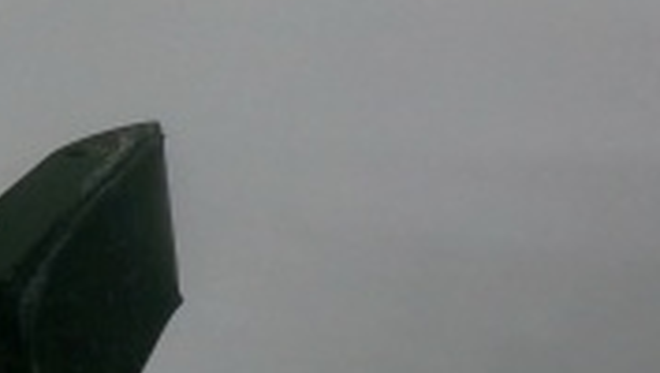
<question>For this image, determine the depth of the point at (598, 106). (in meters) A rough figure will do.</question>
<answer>~0.19m</answer>
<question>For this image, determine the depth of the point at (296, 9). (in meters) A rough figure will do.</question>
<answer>~0.26m</answer>
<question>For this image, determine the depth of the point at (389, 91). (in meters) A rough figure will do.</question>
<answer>~0.22m</answer>
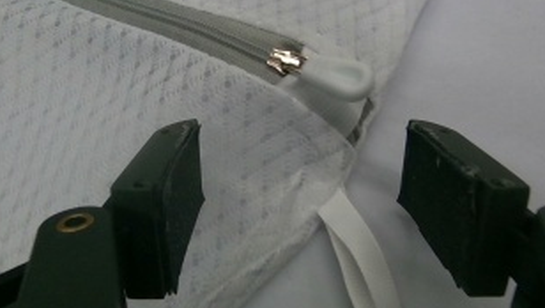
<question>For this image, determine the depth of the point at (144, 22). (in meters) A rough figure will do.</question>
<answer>~0.15m</answer>
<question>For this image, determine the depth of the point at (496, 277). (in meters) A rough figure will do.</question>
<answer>~0.07m</answer>
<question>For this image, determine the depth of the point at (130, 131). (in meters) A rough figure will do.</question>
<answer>~0.14m</answer>
